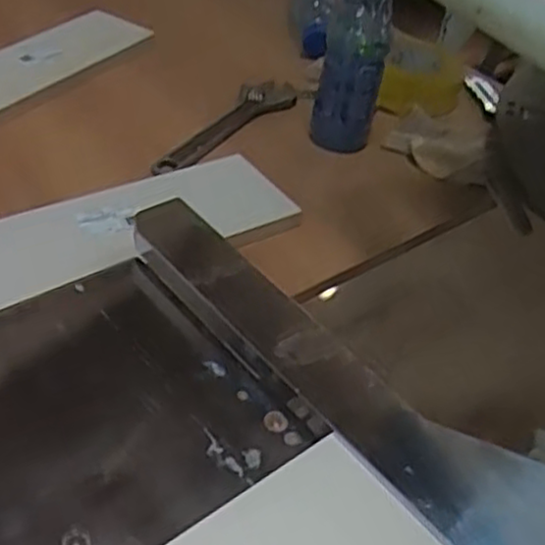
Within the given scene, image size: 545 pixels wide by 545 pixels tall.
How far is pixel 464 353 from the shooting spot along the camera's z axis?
1.874m

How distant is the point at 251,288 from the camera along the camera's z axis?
1.616 feet

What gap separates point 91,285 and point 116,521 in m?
0.181

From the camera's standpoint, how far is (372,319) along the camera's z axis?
6.325ft

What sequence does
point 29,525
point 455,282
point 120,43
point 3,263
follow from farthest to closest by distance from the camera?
point 455,282, point 120,43, point 3,263, point 29,525

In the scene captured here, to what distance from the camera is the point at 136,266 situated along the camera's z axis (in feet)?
1.764

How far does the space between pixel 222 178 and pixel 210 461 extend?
34.8 cm

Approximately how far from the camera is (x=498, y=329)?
1.829 metres

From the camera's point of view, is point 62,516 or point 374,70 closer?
point 62,516

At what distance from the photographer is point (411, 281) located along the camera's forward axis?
1.878m

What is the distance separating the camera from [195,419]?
0.438 metres

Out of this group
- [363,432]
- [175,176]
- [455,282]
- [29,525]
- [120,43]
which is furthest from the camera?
[455,282]

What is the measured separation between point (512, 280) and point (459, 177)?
1.057m

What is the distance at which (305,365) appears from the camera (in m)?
0.448

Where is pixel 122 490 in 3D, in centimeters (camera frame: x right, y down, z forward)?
(-8.0, 11.5, 39.7)

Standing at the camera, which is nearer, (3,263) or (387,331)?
(3,263)

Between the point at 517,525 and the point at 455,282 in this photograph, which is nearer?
the point at 517,525

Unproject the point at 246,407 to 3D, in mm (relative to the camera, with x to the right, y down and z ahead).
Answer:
(-15, 81, 453)

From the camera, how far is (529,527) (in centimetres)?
38.5

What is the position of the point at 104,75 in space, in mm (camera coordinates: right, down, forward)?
(-208, -245, 913)

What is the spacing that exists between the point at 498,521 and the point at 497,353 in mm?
1513

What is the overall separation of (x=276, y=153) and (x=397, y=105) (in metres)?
0.189

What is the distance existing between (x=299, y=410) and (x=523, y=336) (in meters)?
1.476
